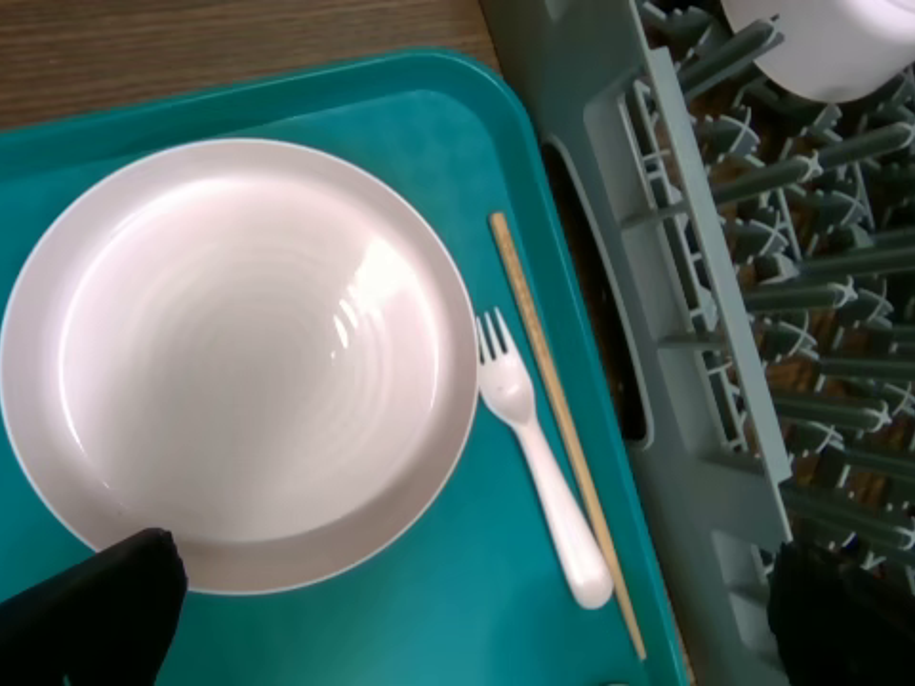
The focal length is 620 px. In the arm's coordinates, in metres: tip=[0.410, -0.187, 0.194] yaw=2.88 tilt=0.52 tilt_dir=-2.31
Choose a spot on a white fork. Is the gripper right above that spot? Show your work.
White fork: pixel (504, 380)
Going straight down, the gripper lands at: (365, 419)
Gap right in the picture ≈ 0.064 m
Gap up in the picture ≈ 0.017 m
Picture right, in the arm's axes = (cos(yaw), sin(yaw)) = (cos(2.88), sin(2.88)) = (-0.966, 0.259)
Picture up, in the arm's axes = (-sin(yaw), cos(yaw)) = (-0.259, -0.966)
Move = gap right × picture right + gap up × picture up = 0.064 × (-0.966, 0.259) + 0.017 × (-0.259, -0.966) = (-0.066, 0.000) m
Target = tip + move = (0.410, -0.187) + (-0.066, 0.000) = (0.344, -0.187) m
Length of the move = √((-0.066)² + 0.000²) = 0.066 m
Lined up (within 0.02 m)? 0.066 ≥ 0.02, so no
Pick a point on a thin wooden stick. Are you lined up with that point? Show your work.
Thin wooden stick: pixel (504, 239)
Going straight down, the gripper lands at: (365, 419)
Gap right in the picture ≈ 0.062 m
Gap up in the picture ≈ 0.084 m
Picture right, in the arm's axes = (cos(yaw), sin(yaw)) = (cos(2.88), sin(2.88)) = (-0.966, 0.259)
Picture up, in the arm's axes = (-sin(yaw), cos(yaw)) = (-0.259, -0.966)
Move = gap right × picture right + gap up × picture up = 0.062 × (-0.966, 0.259) + 0.084 × (-0.259, -0.966) = (-0.082, -0.065) m
Target = tip + move = (0.410, -0.187) + (-0.082, -0.065) = (0.328, -0.252) m
Length of the move = √((-0.082)² + (-0.065)²) = 0.105 m
Lined up (within 0.02 m)? 0.105 ≥ 0.02, so no
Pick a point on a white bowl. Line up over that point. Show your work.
White bowl: pixel (237, 349)
Going straight down, the gripper lands at: (365, 419)
Gap right in the picture ≈ -0.055 m
Gap up in the picture ≈ 0.030 m
Picture right, in the arm's axes = (cos(yaw), sin(yaw)) = (cos(2.88), sin(2.88)) = (-0.966, 0.259)
Picture up, in the arm's axes = (-sin(yaw), cos(yaw)) = (-0.259, -0.966)
Move = gap right × picture right + gap up × picture up = -0.055 × (-0.966, 0.259) + 0.030 × (-0.259, -0.966) = (0.045, -0.043) m
Target = tip + move = (0.410, -0.187) + (0.045, -0.043) = (0.455, -0.230) m
Length of the move = √(0.045² + (-0.043)²) = 0.062 m
Lined up already (within 0.02 m)? 0.062 ≥ 0.02, so no
